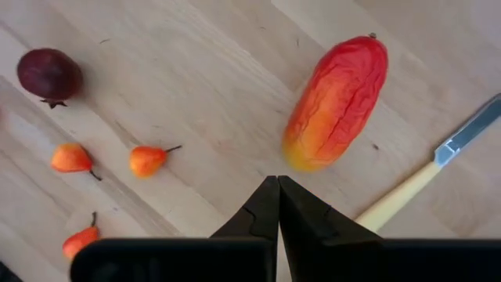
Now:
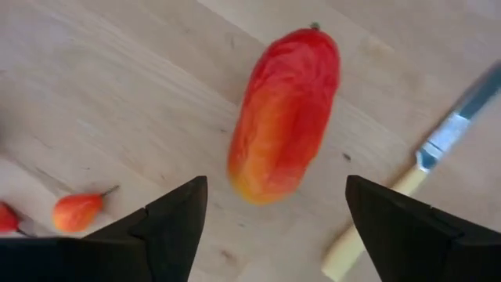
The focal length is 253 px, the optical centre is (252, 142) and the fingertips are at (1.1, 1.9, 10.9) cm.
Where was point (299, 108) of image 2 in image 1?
[354, 95]
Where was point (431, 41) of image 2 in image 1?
[457, 63]
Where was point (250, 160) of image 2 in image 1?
[308, 130]
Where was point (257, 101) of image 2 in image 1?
[321, 85]
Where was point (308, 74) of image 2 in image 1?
[364, 70]
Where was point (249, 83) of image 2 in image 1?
[315, 72]
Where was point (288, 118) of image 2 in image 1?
[344, 101]
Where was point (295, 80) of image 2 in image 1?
[354, 73]
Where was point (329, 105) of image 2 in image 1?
[376, 96]
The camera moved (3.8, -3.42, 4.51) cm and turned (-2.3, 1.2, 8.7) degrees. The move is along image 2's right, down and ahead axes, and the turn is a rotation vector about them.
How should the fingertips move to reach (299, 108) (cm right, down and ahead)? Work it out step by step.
Same point in image 1: (354, 95)
Lens distortion: small
With the camera's turn undone = (354, 95) rotated by (2.3, -1.2, -8.7) degrees = (340, 70)
Disparity in x = 340 - 299 = 41 px
Pixels from centre = 340 - 252 = 88 px
Depth = (focal length · move right - pixels from centre · move ahead) / disparity = (253 · 3.8 - 88 · 4.51) / 41 = (961.4 - 396.88) / 41 = 564.52 / 41 = 13.8 cm
Right of the camera = (x - centre x) · depth / focal length = (299 - 252) · 13.8 / 253 = 2.6 cm
Down from the camera = (y - centre y) · depth / focal length = (108 - 142) · 13.8 / 253 = -1.9 cm
From the fingertips = (right, down, depth) - fingertips = (2.6, -1.9, 13.8) - (1.1, 1.9, 10.9) = (1.5, -3.8, 2.9) cm
Between the fingers? no
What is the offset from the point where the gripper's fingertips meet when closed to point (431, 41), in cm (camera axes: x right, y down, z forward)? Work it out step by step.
Same point in image 1: (457, 63)
Lens distortion: small
With the camera's turn undone = (457, 63) rotated by (2.3, -1.2, -8.7) degrees = (437, 23)
Disparity in y = 23 - 41 = -18 px
Pixels from centre = 23 - 142 = -119 px
Depth = (focal length · move down - pixels from centre · move ahead) / disparity = (253 · (-3.42) - (-119) · 4.51) / (-18) = (-865.26 - (-536.69)) / (-18) = -328.57 / (-18) = 18.3 cm
Right of the camera ≈ 13.2 cm
Down from the camera ≈ -7.4 cm
From the fingertips = (right, down, depth) - fingertips = (13.2, -7.4, 18.3) - (1.1, 1.9, 10.9) = (12.1, -9.3, 7.4) cm
Between the fingers? no
